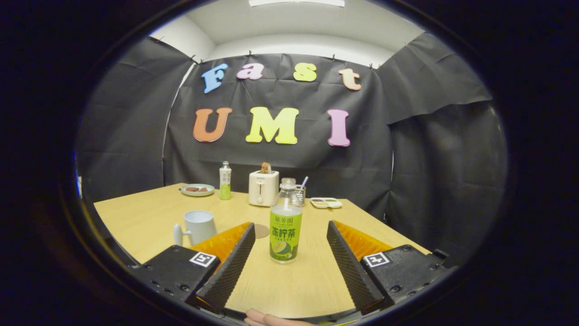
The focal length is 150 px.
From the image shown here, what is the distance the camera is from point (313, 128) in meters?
0.96

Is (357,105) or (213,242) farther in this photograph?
(357,105)

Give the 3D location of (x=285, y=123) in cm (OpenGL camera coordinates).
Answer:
(-5.4, 32.9, -95.6)

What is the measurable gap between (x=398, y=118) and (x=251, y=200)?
3.741ft

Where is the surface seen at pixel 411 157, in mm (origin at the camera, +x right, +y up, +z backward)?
(788, 63, -730)

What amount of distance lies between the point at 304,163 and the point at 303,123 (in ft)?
1.03

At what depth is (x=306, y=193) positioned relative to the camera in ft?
3.13

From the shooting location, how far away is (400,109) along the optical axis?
30.43 inches

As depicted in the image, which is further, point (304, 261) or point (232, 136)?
point (232, 136)

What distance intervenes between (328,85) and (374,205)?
3.695 feet

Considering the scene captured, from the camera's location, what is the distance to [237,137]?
36.63 inches

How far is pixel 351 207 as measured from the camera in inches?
27.27

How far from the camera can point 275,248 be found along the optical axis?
0.806 feet

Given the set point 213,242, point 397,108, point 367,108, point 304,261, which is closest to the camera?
point 213,242

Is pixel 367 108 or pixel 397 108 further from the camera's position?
pixel 367 108

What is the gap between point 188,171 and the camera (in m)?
0.87

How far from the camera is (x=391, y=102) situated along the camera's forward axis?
862 mm

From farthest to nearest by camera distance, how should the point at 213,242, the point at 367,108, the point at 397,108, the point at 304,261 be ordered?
the point at 367,108, the point at 397,108, the point at 304,261, the point at 213,242

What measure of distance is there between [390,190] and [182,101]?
189.3cm

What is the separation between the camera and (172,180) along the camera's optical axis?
0.85m

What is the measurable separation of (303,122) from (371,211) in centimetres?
90.7

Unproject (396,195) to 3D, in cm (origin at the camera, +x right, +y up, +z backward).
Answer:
(74.8, -24.4, -84.5)

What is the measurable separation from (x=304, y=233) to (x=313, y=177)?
573mm
